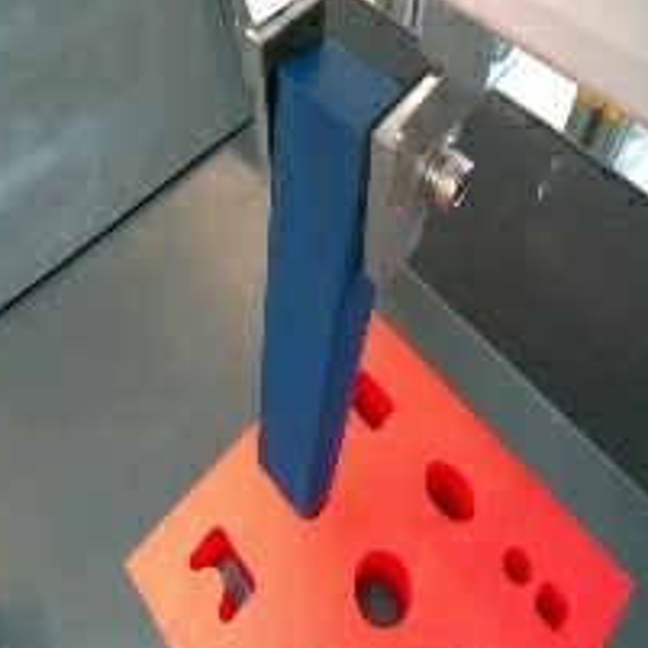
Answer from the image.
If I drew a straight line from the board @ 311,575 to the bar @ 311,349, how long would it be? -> ~0.192m
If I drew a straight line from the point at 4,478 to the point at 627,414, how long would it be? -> ~0.488m
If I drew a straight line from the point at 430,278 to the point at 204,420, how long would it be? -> ~0.229m
